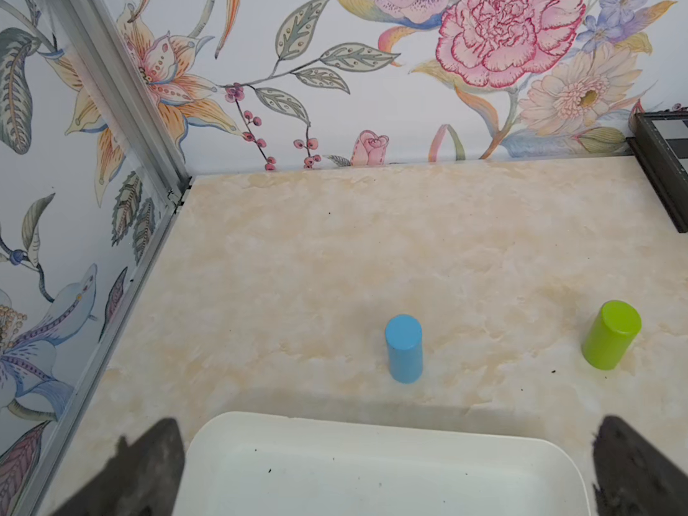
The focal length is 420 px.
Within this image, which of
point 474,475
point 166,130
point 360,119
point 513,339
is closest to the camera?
point 474,475

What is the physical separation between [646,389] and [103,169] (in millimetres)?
585

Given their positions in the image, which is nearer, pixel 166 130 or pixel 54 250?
pixel 54 250

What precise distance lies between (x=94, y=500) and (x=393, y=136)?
508mm

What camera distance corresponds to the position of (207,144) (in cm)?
58.4

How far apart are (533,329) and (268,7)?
40.9 cm

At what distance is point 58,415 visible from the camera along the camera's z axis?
462mm

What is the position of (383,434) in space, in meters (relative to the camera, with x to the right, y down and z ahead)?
(0.031, 0.119, 0.322)

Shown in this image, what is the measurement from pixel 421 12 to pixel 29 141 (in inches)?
15.75

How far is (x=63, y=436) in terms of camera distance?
454mm

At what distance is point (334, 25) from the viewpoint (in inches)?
17.32

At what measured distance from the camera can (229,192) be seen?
1.826 feet

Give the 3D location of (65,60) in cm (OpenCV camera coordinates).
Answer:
(-28.4, -19.3, 44.7)

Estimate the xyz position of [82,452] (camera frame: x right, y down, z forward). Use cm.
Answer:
(-20.7, 14.3, 38.5)

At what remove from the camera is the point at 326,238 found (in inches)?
19.06

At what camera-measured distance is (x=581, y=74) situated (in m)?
0.449

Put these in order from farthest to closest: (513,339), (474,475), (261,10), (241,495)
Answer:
(261,10), (513,339), (241,495), (474,475)

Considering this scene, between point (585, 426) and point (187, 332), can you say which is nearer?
point (585, 426)

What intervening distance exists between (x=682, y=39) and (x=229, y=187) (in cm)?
56.7

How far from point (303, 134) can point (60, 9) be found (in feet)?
0.895

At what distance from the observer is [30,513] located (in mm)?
417

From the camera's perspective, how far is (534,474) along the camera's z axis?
0.307m
